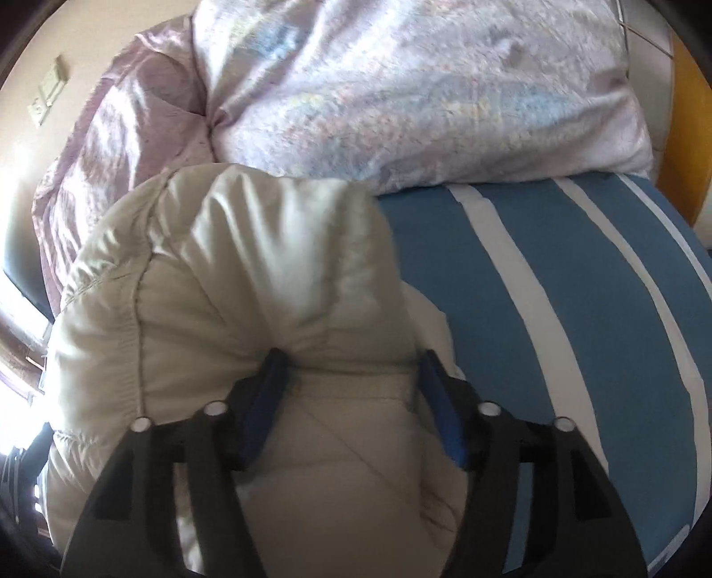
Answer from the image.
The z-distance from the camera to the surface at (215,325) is 106mm.
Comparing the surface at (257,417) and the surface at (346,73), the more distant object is the surface at (346,73).
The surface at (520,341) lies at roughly 149mm from the camera.
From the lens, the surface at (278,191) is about 107mm away.
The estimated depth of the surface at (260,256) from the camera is 104mm.
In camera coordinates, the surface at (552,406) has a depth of 118mm.
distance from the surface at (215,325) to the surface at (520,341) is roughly 171mm
